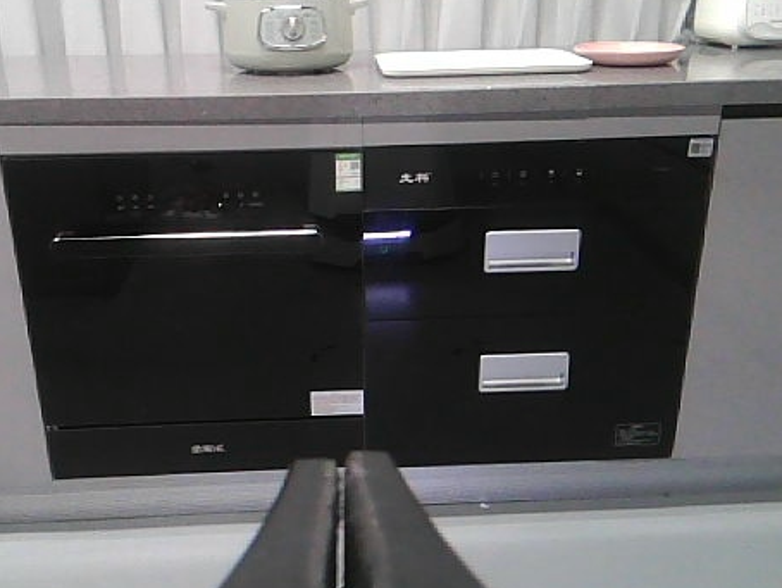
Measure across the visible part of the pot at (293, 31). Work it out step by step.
Real span ≈ 23.8 cm
Opposite edges: (223, 31), (352, 31)
Span in pixels = 352 - 223 = 129 px
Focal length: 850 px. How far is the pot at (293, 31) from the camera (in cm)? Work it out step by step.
Depth = focal length · real span / span in pixels = 850 · 23.8 / 129 = 156.8 cm
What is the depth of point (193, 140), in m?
1.389
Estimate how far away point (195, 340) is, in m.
1.514
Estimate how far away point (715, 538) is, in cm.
160.5
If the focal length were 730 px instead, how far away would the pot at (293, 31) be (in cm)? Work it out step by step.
Depth = focal length · real span / span in pixels = 730 · 23.8 / 129 = 134.7 cm
